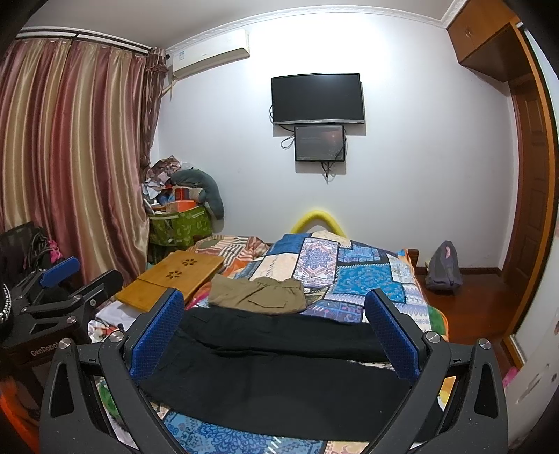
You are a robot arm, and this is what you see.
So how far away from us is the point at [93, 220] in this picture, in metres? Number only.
1.24
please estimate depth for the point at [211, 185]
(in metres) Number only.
1.86
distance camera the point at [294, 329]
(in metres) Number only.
0.50
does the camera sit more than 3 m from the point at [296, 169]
no
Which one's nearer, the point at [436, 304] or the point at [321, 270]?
point at [321, 270]
